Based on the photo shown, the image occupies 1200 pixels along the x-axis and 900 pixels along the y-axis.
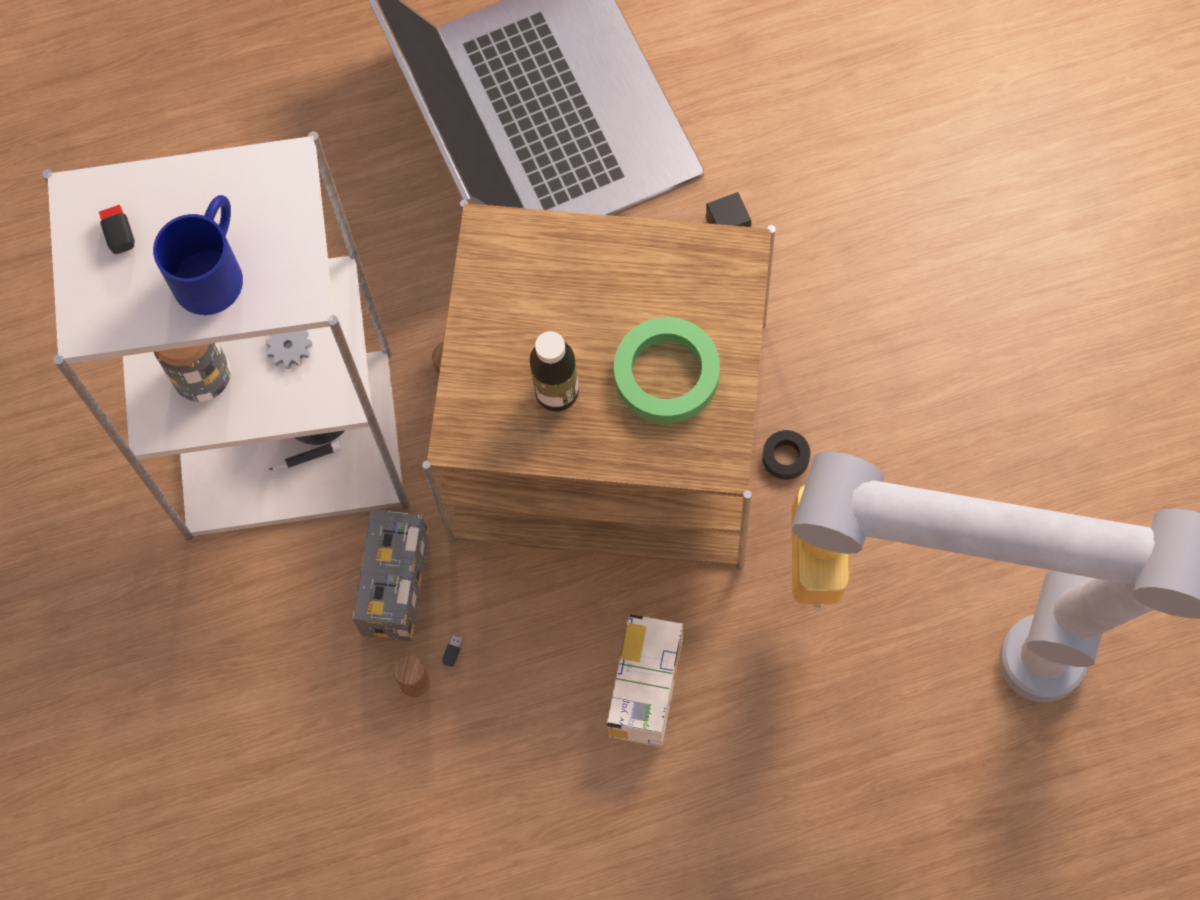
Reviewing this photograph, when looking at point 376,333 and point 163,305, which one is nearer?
point 163,305

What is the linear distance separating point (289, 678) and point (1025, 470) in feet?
2.976

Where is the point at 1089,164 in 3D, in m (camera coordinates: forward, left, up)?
(2.673, -0.616, 0.359)

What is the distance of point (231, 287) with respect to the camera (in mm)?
2001

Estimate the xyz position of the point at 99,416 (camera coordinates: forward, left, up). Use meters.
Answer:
(2.146, 0.505, 0.034)

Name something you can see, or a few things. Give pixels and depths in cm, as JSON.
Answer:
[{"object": "plug", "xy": [116, 229], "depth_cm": 203.4}]

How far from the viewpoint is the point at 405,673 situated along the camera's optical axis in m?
2.420

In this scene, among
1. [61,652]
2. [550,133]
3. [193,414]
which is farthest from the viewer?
[550,133]

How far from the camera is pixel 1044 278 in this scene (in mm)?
2623

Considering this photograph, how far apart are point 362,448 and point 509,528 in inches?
8.11

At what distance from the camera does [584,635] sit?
2493 millimetres

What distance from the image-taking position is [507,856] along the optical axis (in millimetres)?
2410

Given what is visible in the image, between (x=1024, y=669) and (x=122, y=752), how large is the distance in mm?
1044

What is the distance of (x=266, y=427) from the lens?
228.0 cm

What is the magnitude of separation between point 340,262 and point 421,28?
470mm

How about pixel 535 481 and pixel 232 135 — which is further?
pixel 232 135

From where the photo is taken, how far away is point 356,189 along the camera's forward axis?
269.7 centimetres

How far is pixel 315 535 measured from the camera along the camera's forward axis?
2545 millimetres
